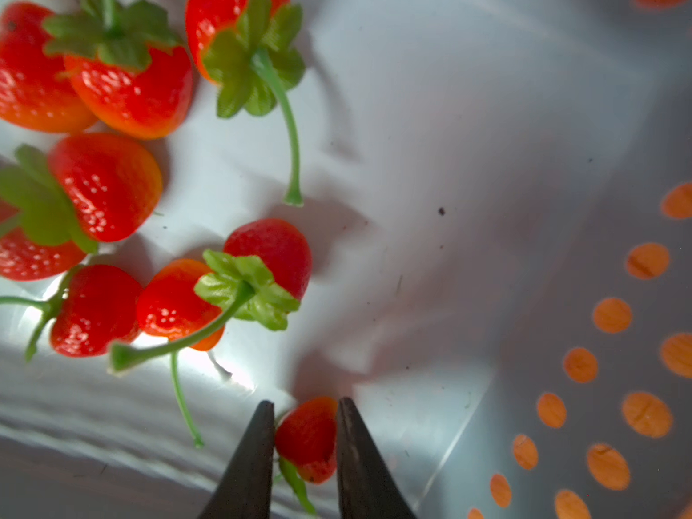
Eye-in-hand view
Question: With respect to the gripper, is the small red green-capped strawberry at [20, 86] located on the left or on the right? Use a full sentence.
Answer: Relative to the end effector, the small red green-capped strawberry at [20, 86] falls on the left.

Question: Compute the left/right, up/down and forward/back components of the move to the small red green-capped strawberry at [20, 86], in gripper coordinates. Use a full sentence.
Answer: Measured from the fingertips in the gripper's own frame, the small red green-capped strawberry at [20, 86] lies 6.8 cm to the left, 8.8 cm up and 1.5 cm forward.

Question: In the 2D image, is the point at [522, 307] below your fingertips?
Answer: No.

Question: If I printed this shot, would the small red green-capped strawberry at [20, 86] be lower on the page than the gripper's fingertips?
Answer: No.

